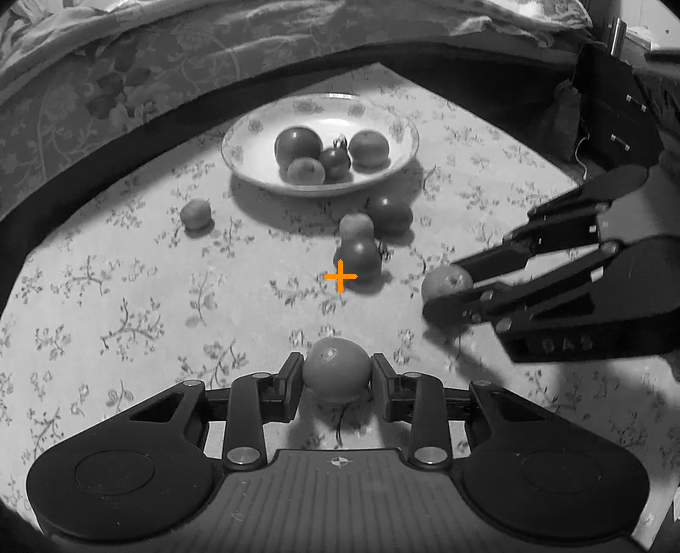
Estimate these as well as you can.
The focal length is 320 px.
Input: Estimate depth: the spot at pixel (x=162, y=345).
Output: 17.9 centimeters.
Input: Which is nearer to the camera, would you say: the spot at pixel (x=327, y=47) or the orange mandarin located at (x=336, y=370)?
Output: The orange mandarin located at (x=336, y=370).
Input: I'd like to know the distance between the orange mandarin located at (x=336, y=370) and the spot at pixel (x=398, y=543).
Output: 10.1 centimeters.
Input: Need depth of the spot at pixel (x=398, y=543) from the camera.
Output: 3.6 centimeters.
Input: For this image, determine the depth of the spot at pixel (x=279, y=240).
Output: 23.2 centimeters.
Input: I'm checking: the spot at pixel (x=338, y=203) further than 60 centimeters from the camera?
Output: No.
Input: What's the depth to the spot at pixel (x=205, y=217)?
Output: 23.4 centimeters.
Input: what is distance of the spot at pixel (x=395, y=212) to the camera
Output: 21.9 centimeters.
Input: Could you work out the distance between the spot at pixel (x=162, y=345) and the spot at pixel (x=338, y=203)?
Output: 17.2 centimeters.
